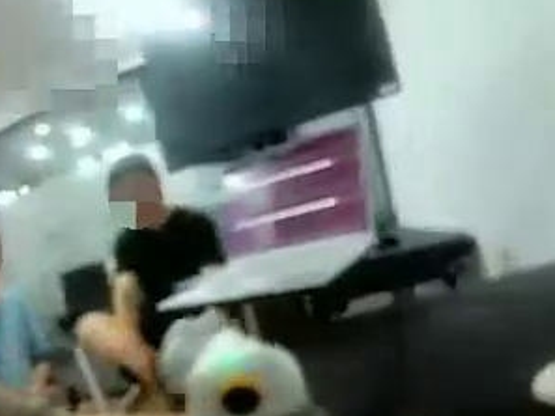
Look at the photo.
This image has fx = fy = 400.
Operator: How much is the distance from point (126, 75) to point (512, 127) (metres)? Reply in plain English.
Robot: The real-world distance between point (126, 75) and point (512, 127) is approximately 2.812 metres.
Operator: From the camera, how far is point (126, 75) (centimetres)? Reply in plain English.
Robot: The camera is separated from point (126, 75) by 284.5 centimetres.
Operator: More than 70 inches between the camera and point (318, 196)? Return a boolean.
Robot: false
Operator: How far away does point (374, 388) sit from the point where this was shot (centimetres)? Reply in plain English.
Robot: Relative to the camera, point (374, 388) sits at a depth of 37.4 centimetres.
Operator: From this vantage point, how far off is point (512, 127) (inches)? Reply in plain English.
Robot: The distance from the camera to point (512, 127) is 34.1 inches.
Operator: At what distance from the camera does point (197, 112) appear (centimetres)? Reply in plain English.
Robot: From where the picture was taken, point (197, 112) is about 91.0 centimetres away.
